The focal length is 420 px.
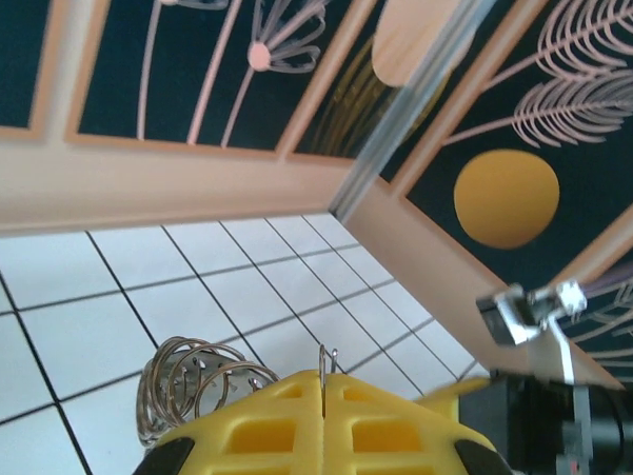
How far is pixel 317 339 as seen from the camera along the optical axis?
1.812 ft

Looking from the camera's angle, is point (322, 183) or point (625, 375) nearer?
point (625, 375)

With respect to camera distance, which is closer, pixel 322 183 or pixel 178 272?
pixel 178 272

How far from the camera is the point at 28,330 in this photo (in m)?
0.365

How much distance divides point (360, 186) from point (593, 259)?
45.0cm

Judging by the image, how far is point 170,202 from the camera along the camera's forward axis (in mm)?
592

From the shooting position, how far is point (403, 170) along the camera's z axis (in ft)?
2.830

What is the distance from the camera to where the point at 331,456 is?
0.060 metres

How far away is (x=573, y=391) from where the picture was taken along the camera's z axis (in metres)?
0.254

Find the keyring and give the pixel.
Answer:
(196,383)

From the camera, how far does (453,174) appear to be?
2.632 ft

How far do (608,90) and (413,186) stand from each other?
35.3cm

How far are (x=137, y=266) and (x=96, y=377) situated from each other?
15.5 cm

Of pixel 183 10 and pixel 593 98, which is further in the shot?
pixel 593 98

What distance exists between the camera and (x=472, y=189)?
78.3 cm

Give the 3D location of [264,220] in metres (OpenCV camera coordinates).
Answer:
(-0.089, -0.029, 0.722)

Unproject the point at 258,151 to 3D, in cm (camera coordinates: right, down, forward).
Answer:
(-9.0, -13.5, 65.1)

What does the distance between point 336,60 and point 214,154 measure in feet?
0.762
